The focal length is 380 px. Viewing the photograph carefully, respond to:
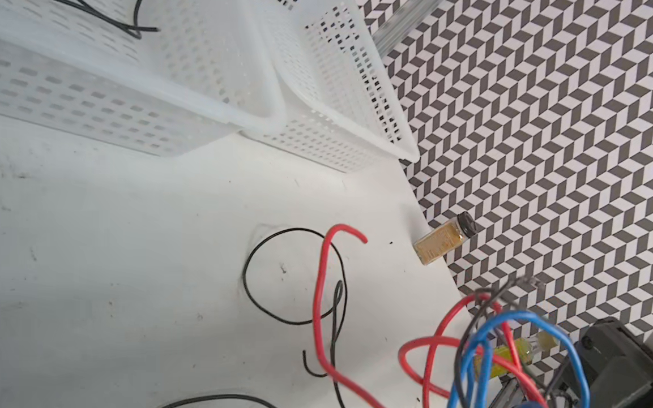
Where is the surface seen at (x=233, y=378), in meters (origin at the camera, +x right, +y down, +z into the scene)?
(-0.072, 0.133, 0.322)

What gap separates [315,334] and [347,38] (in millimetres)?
493

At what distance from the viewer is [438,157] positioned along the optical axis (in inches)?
31.23

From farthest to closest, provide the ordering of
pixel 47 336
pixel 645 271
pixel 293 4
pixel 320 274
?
pixel 293 4 > pixel 645 271 > pixel 320 274 > pixel 47 336

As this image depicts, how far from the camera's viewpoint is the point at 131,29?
47.1 cm

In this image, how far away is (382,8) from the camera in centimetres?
83.7

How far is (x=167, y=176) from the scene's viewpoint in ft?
1.32

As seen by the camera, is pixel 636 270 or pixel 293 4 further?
pixel 293 4

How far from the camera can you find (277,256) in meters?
0.43

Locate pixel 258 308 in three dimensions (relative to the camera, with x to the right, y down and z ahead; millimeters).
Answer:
(-59, 93, 375)

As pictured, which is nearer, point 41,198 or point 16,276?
point 16,276

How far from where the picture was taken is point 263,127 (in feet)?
1.16

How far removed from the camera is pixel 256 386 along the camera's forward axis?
32.9 cm

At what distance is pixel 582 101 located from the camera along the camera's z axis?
619mm

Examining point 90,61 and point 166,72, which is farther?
point 166,72

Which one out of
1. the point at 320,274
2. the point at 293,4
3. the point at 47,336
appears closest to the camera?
the point at 47,336

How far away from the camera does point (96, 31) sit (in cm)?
44.4

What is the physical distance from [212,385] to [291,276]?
136 mm

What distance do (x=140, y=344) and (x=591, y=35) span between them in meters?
0.76

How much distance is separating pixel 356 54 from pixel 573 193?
1.439 feet

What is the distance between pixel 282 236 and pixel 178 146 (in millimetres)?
126

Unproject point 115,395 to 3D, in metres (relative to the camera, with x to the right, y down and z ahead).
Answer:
(-0.129, 0.116, 0.274)

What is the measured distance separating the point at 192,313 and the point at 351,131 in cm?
24.8
